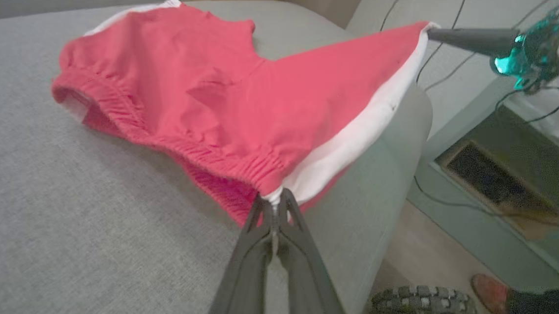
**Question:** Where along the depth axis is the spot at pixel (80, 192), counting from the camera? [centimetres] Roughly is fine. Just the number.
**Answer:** 15

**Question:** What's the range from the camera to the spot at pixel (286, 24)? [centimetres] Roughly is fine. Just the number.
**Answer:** 54

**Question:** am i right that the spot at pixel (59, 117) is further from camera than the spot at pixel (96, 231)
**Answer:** Yes.

